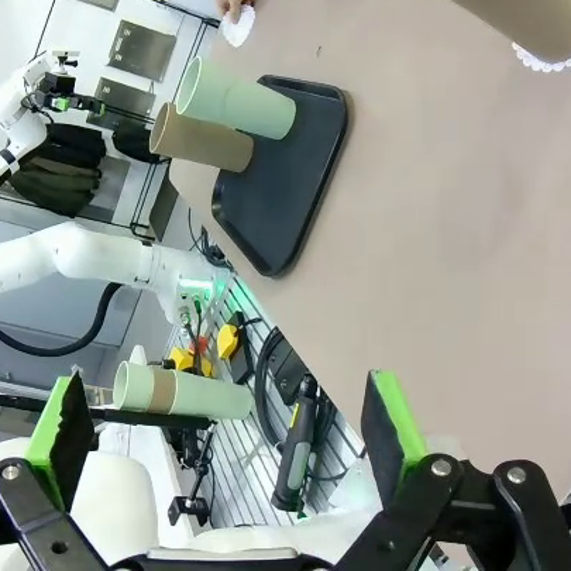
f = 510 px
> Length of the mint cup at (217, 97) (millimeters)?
Looks like 174 mm.
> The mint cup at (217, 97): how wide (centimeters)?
I'd put it at 7.2 cm.
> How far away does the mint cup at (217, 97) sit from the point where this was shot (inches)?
Somewhere near 26.3 in.
